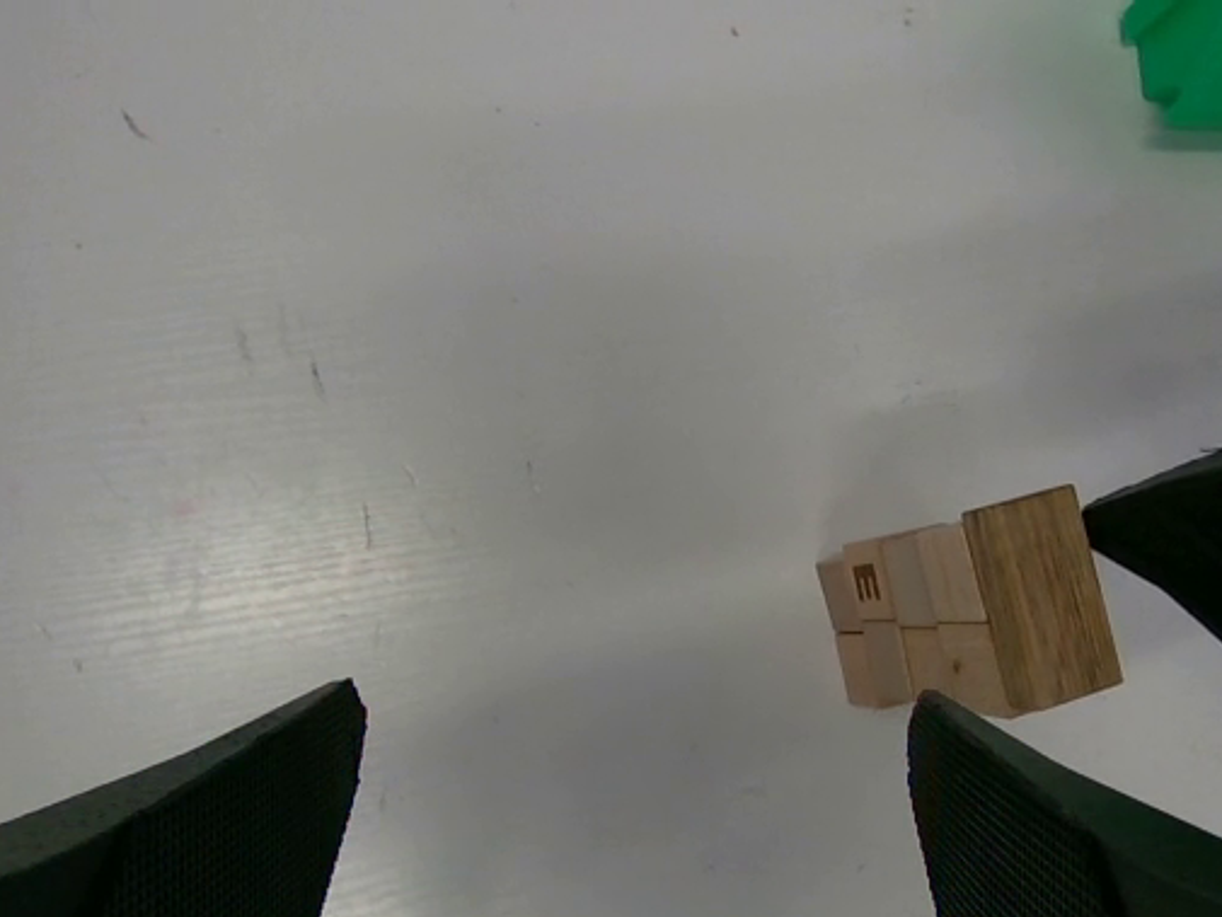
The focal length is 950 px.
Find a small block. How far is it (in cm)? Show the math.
Position in the image: (867, 562)
Endpoints: (860, 542), (877, 620)
Apparent size = √((877 - 860)² + (620 - 542)²) = 80 px
Real size ≈ 2.9 cm
Distance from the camera = focal length · real size / apparent size = 950 · 2.9 / 80 = 34.4 cm
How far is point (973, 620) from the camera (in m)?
0.282
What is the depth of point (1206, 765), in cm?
43.1
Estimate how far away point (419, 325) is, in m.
0.361
